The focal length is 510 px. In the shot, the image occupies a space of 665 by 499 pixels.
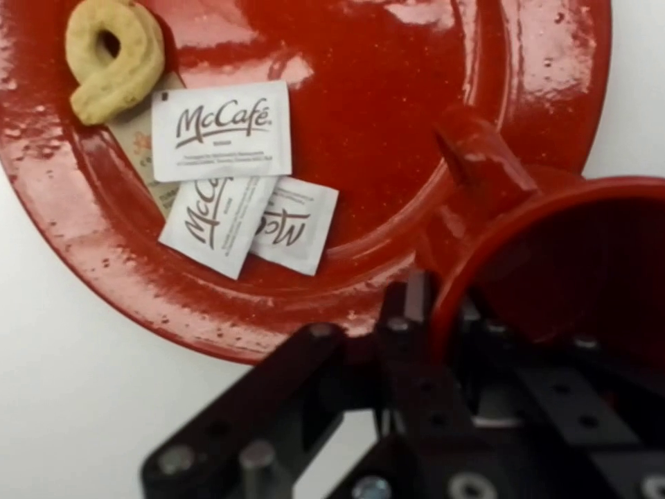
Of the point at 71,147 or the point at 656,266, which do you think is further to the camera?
the point at 71,147

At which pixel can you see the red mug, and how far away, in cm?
[642, 270], 17.8 cm

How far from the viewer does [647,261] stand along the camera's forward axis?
0.576 ft

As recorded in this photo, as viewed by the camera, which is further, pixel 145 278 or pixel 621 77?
pixel 145 278

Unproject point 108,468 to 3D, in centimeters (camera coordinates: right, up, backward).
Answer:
(-12.9, -12.6, -29.3)

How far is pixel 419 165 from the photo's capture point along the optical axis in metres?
0.228

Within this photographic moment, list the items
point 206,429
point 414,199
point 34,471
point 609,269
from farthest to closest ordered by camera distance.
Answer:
point 34,471 → point 414,199 → point 609,269 → point 206,429

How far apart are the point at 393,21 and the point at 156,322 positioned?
0.573ft

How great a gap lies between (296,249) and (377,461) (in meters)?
0.158

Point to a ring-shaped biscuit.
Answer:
(127, 70)

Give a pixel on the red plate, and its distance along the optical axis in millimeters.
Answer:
(372, 89), 223 millimeters

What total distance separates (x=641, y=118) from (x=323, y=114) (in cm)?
13.3

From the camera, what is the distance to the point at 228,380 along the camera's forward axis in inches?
10.57

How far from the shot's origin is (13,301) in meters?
0.272

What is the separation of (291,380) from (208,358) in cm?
17.4

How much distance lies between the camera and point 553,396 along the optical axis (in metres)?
0.096

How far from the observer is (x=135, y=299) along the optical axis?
246mm

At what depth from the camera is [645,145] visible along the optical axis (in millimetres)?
214

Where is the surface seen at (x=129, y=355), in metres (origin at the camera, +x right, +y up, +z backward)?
(-0.109, -0.057, -0.272)

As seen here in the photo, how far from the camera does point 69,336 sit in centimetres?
27.3
